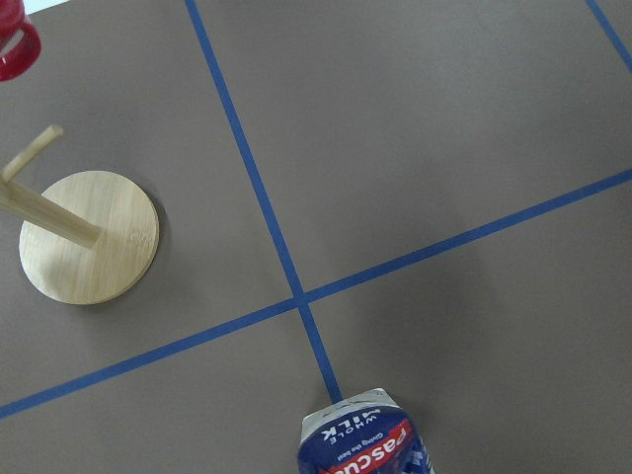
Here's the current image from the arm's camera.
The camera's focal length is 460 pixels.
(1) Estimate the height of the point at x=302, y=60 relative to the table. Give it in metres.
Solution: ~0.000m.
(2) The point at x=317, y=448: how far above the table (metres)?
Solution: ~0.140m.
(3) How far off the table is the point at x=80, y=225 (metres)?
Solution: ~0.043m.
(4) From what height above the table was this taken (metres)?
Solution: ~0.416m.
